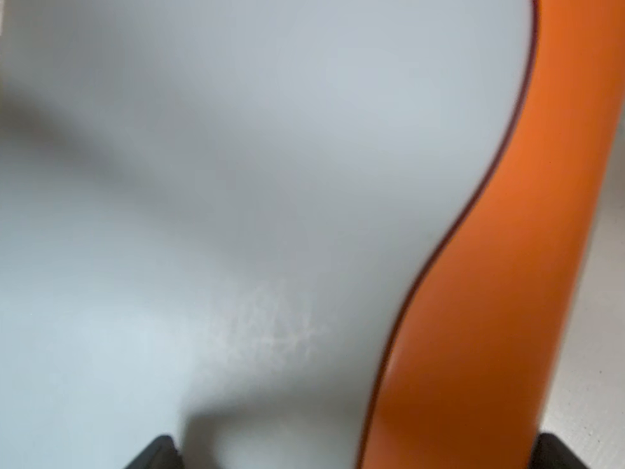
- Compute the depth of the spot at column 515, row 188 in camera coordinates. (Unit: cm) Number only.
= 6.1
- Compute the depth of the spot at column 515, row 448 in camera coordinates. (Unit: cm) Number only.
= 7.4
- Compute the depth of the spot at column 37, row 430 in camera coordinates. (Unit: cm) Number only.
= 12.2
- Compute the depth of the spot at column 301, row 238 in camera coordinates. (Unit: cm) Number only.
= 7.8
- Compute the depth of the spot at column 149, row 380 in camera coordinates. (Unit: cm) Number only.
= 10.0
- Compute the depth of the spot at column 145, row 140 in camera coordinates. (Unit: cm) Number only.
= 9.3
